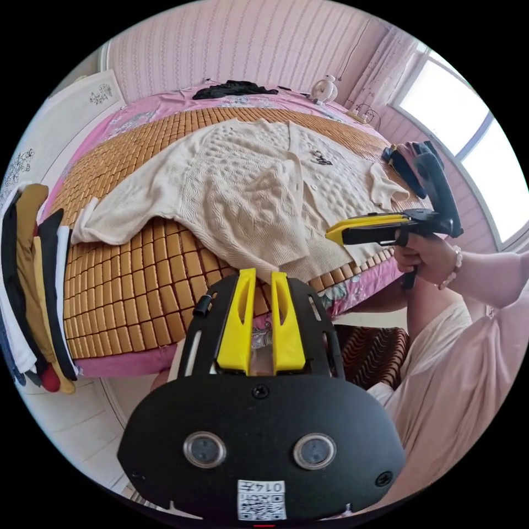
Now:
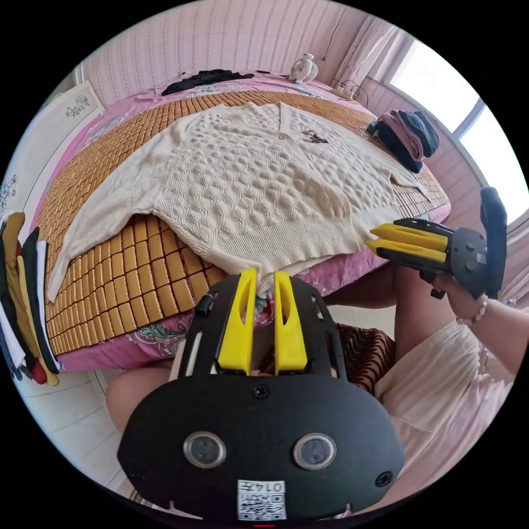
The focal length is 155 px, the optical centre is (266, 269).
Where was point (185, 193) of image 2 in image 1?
[202, 202]
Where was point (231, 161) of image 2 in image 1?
[242, 176]
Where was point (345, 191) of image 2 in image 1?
[347, 211]
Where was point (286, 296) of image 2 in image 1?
moved
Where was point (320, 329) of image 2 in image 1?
on the gripper
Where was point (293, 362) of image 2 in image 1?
on the gripper
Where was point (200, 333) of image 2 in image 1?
on the gripper
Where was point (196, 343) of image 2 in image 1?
on the gripper
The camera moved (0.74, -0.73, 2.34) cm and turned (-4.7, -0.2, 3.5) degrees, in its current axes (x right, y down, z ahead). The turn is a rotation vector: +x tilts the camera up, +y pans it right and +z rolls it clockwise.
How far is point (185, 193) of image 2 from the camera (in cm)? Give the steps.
In image 1: (202, 202)
Lens distortion: too large to triangulate
Depth: about 20.8 cm
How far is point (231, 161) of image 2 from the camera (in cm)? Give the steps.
In image 1: (242, 176)
Lens distortion: too large to triangulate
Depth: about 24.1 cm
